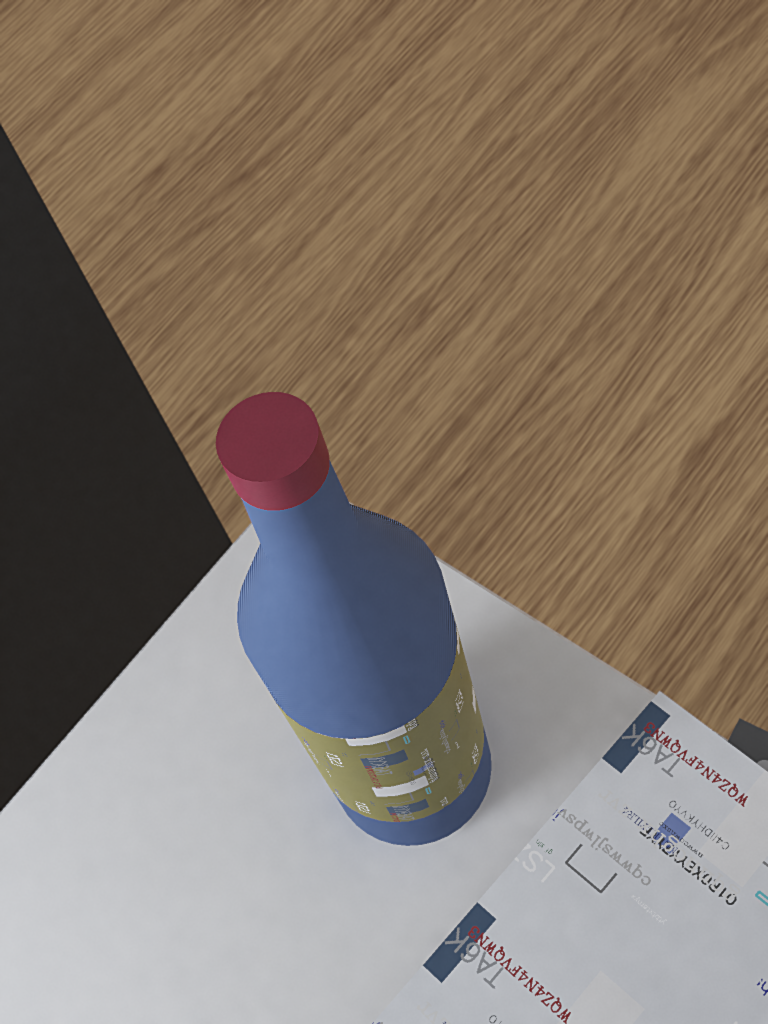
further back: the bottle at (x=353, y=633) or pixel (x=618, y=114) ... Pixel (x=618, y=114)
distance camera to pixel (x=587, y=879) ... 23.6 inches
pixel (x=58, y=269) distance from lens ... 28.9 inches
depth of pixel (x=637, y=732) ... 24.7 inches
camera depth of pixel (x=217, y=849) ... 25.5 inches
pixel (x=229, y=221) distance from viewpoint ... 77.0 inches
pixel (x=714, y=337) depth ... 68.4 inches
